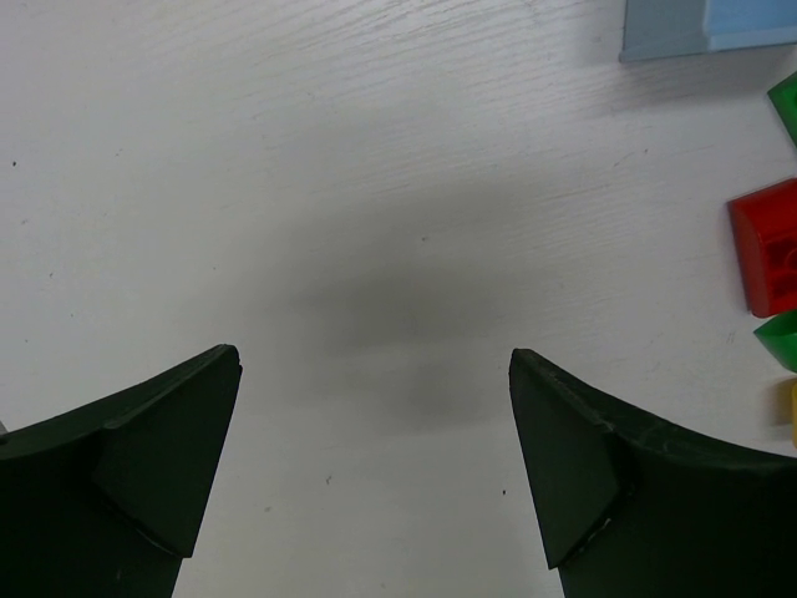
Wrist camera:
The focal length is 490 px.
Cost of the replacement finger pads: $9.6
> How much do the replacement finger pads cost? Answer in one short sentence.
The replacement finger pads cost $9.6.
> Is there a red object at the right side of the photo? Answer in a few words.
Yes, there is.
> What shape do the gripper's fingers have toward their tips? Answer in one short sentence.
They are wedge-shaped and narrow toward the tips.
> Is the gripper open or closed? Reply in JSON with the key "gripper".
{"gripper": "open"}
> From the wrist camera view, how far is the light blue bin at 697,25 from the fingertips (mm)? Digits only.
143
